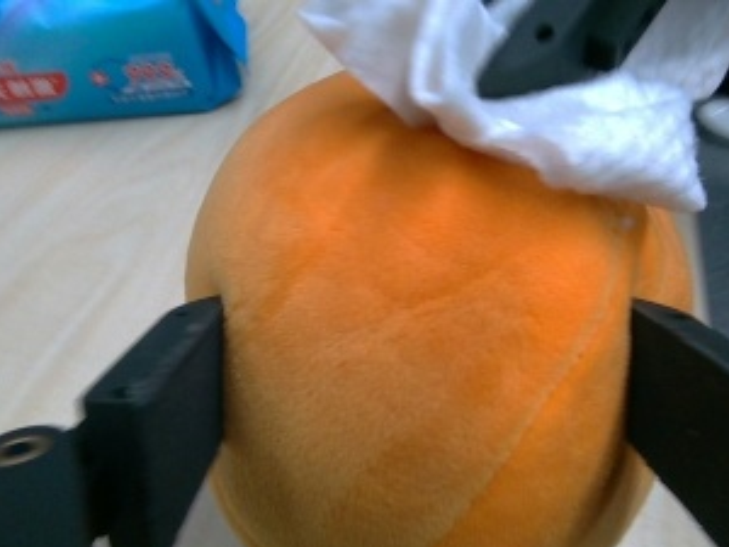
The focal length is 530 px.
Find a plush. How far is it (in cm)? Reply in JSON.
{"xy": [426, 280], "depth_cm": 7.4}
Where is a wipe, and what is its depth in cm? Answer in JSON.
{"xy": [601, 132], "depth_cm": 8.0}
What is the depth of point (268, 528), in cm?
7.9
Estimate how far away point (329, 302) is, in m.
0.076
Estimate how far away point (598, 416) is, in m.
0.078
